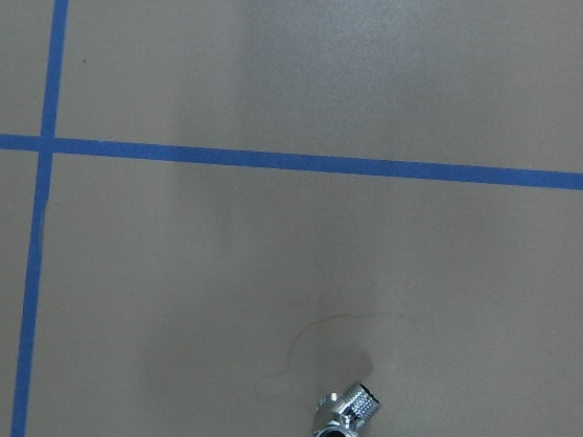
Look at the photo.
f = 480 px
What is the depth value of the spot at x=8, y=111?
31.9 cm
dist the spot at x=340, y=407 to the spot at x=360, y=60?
20.8 cm
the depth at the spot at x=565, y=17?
29.6 cm
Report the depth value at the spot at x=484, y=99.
29.9 cm
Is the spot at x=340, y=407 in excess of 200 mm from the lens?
yes
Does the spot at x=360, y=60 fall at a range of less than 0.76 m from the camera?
yes
